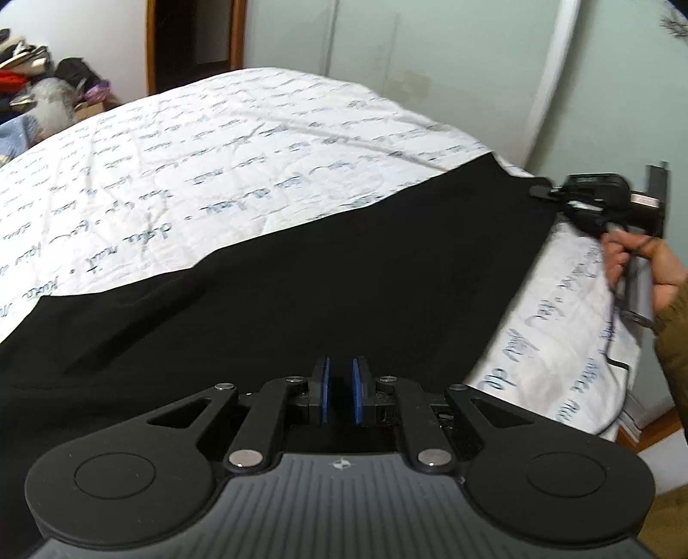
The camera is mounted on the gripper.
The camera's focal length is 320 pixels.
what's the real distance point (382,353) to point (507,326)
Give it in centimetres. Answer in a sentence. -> distance from point (382,353) to point (507,326) is roughly 10.8cm
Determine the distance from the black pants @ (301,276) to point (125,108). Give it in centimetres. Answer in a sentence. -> The vector from the black pants @ (301,276) to point (125,108) has a length of 63.3cm.
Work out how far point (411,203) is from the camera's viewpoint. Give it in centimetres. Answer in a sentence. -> The estimated depth of point (411,203) from the camera is 30.7cm.
